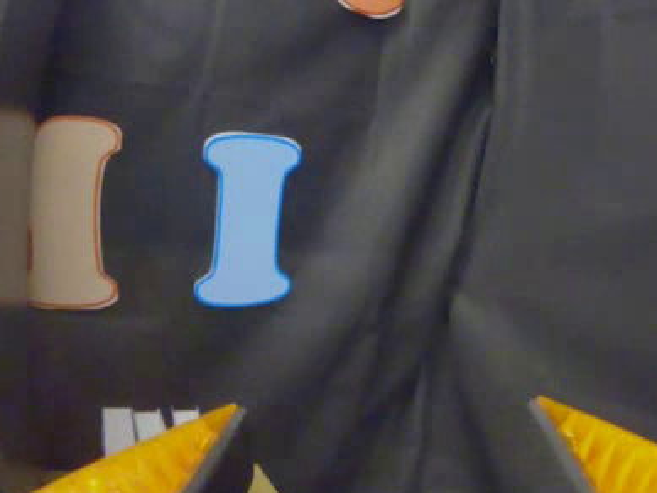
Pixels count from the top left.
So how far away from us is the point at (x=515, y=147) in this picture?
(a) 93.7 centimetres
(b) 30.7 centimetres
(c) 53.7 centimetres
a
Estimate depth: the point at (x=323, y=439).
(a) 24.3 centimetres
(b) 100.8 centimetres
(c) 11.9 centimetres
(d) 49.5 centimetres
b
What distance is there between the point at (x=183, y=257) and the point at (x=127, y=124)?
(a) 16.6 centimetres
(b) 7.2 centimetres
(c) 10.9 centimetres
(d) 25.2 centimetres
d
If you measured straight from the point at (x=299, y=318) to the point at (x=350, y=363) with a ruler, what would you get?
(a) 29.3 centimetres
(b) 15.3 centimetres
b
